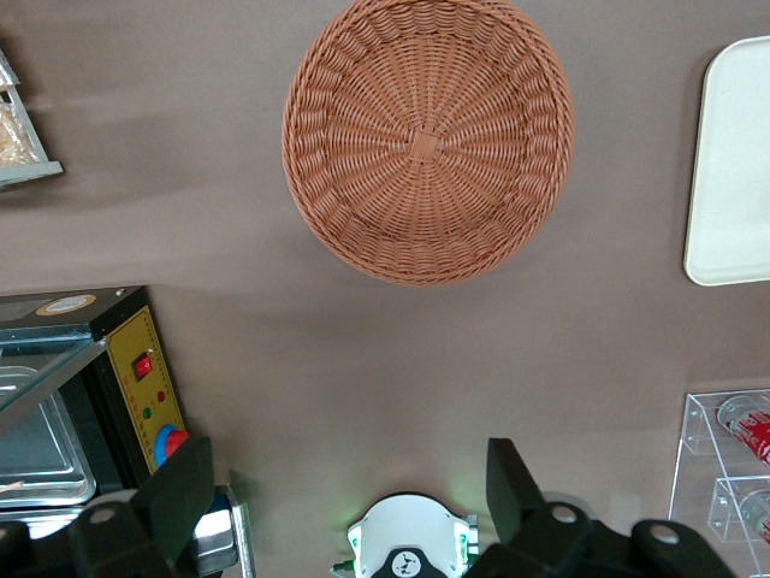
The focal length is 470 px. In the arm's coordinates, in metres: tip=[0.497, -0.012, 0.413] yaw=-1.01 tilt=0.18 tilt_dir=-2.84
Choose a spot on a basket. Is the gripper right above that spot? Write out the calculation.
Basket: pixel (427, 140)
Where the gripper would land: (391, 223)
Gap right in the picture ≈ 0.040 m
Gap up in the picture ≈ 0.090 m
Picture right, in the arm's axes = (cos(yaw), sin(yaw)) = (cos(-1.01), sin(-1.01)) = (0.532, -0.847)
Picture up, in the arm's axes = (-sin(yaw), cos(yaw)) = (0.847, 0.532)
Move = gap right × picture right + gap up × picture up = 0.040 × (0.532, -0.847) + 0.090 × (0.847, 0.532) = (0.098, 0.014) m
New position = tip + move = (0.497, -0.012) + (0.098, 0.014) = (0.595, 0.002) m
Distance to move = √(0.098² + 0.014²) = 0.099 m
Lined up (within 0.02 m)? 0.099 ≥ 0.02, so no
